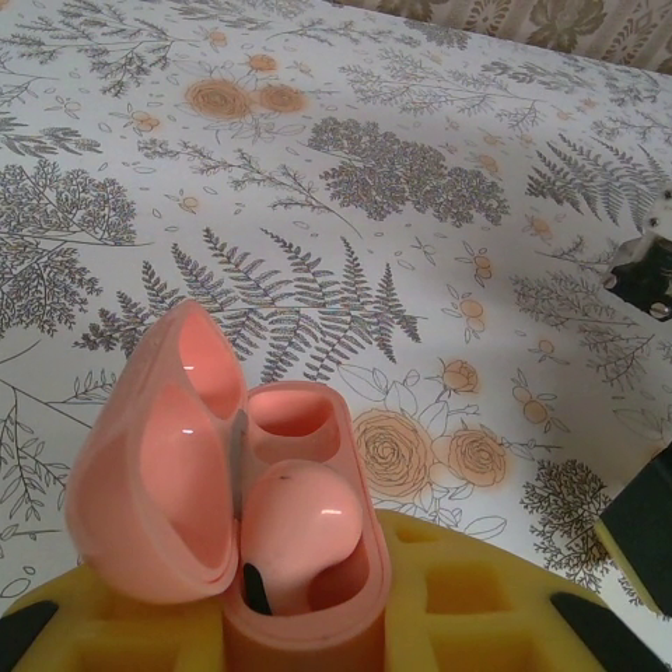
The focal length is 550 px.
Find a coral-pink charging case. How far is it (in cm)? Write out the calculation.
Location: (181, 434)
Opposite edges: (100, 417), (389, 570)
Apparent span = √((389 − 100)² + (570 − 417)²) = 327 px
Physical span ≈ 3.9 cm
Distance = focal length × physical span ÷ apparent span = 550 × 3.9 ÷ 327 = 6.6 cm
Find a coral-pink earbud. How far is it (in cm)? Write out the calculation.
Location: (303, 511)
Opposite edges: (241, 530), (355, 547)
Apparent span = √((355 − 241)² + (547 − 530)²) = 115 px
Physical span ≈ 1.4 cm
Distance = focal length × physical span ÷ apparent span = 550 × 1.4 ÷ 115 = 6.7 cm
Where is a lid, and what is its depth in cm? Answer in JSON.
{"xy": [150, 514], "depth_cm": 5.3}
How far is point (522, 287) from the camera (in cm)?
30.4
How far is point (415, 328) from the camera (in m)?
0.271
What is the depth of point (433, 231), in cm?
31.3
